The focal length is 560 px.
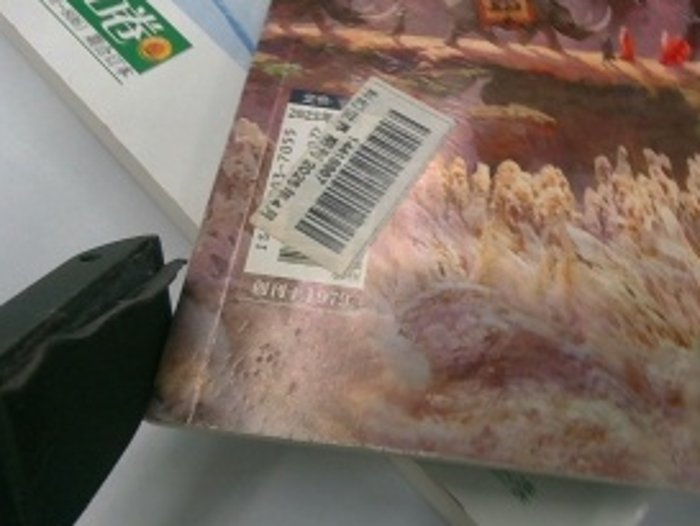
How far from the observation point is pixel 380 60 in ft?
0.344

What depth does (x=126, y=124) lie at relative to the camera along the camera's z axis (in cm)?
12.3

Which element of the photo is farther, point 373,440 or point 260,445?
point 260,445

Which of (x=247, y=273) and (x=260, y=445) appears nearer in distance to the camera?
(x=247, y=273)

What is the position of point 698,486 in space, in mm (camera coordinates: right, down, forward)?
(51, 33, 76)

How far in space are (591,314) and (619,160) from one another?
0.101 ft

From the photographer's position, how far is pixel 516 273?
8.8 centimetres

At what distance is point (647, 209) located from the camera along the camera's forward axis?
93 millimetres

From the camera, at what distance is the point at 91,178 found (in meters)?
0.138

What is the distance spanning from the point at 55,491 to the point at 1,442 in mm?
10

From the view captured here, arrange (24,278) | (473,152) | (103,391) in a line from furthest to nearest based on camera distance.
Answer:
(24,278) → (473,152) → (103,391)

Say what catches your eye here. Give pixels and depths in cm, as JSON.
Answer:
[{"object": "white book", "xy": [111, 73], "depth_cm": 12.9}]

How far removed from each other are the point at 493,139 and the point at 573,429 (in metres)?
0.051

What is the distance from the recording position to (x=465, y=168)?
0.096 m

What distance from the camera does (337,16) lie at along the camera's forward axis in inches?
4.29

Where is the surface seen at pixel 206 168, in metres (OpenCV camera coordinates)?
(-0.029, -0.020, 0.119)

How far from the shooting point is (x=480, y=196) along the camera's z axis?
3.69 inches

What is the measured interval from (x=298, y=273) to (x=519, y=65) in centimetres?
5.9
